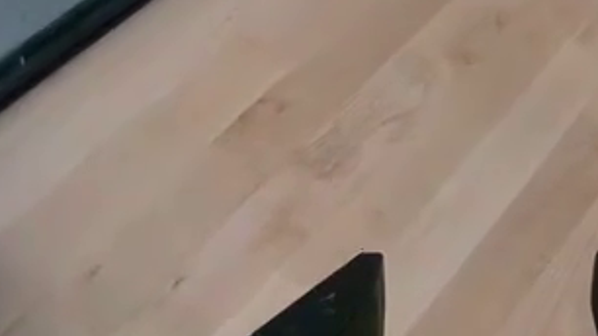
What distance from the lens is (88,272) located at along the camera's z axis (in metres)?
0.427

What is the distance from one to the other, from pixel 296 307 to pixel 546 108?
437 mm

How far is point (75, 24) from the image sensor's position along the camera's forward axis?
0.472m

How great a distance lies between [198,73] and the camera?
0.478 metres

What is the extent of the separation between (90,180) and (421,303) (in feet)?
0.760

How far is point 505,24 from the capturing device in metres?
0.497

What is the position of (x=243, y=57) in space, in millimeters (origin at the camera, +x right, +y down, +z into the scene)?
(-38, -81, 483)

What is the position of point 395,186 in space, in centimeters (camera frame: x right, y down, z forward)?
(6.9, 1.3, 44.7)

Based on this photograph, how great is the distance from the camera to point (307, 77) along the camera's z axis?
478mm

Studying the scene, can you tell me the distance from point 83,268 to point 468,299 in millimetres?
247

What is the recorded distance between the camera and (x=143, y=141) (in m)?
0.459

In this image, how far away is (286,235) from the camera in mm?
436

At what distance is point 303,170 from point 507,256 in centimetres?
15.5

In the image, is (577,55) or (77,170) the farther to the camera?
(577,55)

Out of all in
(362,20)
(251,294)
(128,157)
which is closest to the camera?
(251,294)

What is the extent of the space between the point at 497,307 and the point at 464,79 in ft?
0.580

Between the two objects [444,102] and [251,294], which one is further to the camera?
[444,102]

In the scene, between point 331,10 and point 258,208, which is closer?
point 258,208

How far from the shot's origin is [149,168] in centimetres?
45.2

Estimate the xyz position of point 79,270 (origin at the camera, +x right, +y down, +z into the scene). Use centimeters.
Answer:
(-13.3, 6.4, 42.8)

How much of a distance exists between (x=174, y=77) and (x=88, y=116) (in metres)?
0.062

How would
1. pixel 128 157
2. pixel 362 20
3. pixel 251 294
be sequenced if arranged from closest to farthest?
pixel 251 294
pixel 128 157
pixel 362 20

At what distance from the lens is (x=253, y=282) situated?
0.424 meters
